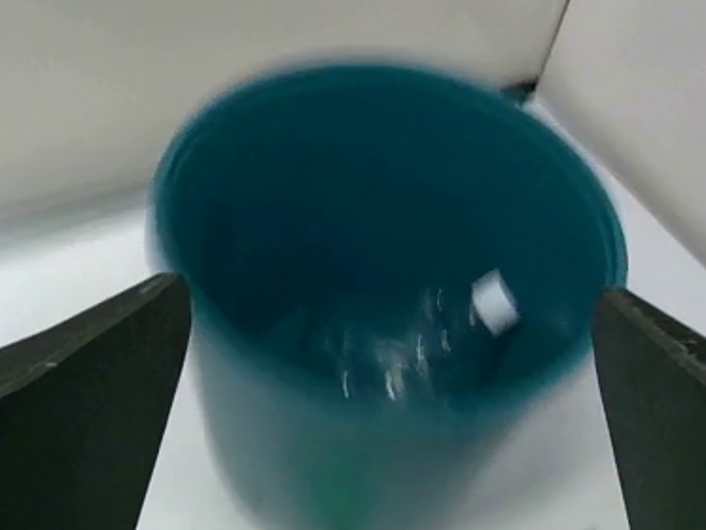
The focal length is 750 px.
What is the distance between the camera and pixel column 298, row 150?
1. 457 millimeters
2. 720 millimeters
1. 457 millimeters
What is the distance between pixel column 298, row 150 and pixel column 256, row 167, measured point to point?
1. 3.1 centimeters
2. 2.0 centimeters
1. 3.1 centimeters
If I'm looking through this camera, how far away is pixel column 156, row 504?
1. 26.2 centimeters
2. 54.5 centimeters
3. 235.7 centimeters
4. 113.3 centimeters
2. 54.5 centimeters
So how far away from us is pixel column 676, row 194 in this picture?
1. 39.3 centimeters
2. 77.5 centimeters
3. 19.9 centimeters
2. 77.5 centimeters
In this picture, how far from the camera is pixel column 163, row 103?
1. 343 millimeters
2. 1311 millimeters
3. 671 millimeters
3. 671 millimeters
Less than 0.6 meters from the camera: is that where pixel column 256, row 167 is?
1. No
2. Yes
2. Yes
